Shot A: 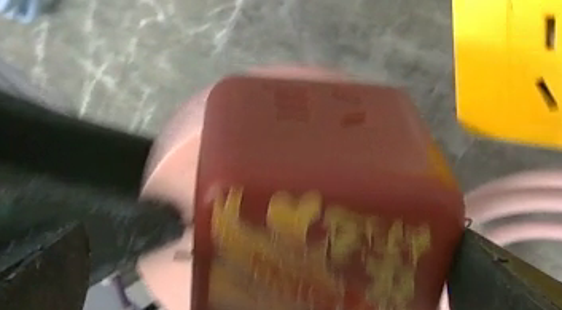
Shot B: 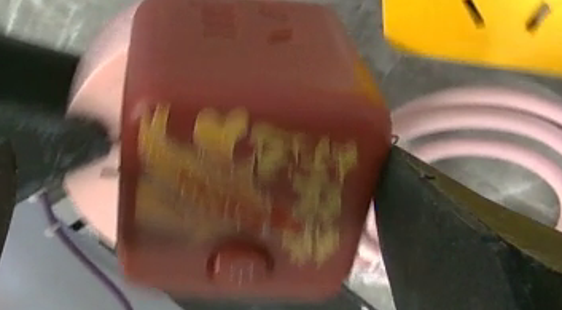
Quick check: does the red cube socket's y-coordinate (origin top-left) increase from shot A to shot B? No.
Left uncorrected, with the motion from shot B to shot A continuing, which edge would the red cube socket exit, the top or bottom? Bottom.
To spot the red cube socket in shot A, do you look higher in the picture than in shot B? No.
